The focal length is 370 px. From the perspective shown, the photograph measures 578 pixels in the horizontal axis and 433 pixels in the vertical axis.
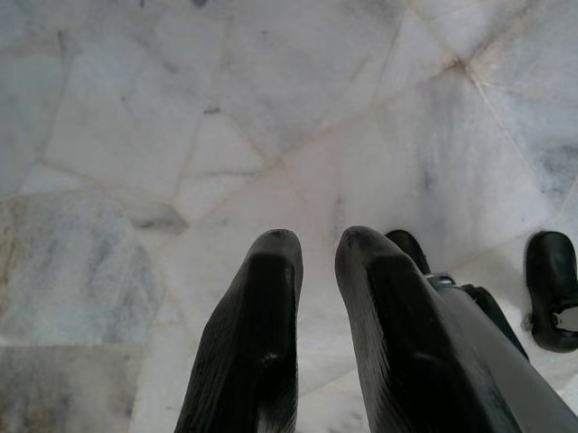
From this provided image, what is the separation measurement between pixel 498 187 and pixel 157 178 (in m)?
0.633

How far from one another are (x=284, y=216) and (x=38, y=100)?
67.1 centimetres

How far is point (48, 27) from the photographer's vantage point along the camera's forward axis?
865 mm

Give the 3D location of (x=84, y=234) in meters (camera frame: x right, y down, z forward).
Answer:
(-0.437, 0.041, 0.770)

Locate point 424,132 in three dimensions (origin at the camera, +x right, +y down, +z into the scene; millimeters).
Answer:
(236, -148, 644)

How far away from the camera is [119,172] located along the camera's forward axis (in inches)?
29.86

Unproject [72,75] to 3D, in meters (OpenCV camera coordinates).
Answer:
(-0.505, -0.325, 0.839)

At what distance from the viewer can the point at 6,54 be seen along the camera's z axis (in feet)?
2.892

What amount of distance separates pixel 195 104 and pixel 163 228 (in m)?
0.255

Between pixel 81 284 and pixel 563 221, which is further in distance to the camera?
pixel 81 284

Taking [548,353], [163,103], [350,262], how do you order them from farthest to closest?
1. [163,103]
2. [548,353]
3. [350,262]

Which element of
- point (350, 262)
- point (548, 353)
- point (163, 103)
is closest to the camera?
point (350, 262)

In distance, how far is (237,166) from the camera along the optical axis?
0.700 meters

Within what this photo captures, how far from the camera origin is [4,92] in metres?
0.878

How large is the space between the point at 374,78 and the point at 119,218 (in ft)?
1.876

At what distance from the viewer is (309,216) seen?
2.214 ft

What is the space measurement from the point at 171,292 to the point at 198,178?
0.766ft

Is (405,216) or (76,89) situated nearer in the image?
(405,216)

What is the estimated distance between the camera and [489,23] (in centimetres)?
63.4

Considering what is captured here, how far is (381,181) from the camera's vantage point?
65.4 centimetres

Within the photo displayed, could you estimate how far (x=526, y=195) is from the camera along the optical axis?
61.9 cm

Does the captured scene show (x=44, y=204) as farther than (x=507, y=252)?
Yes

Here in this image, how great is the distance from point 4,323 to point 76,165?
38.2 centimetres
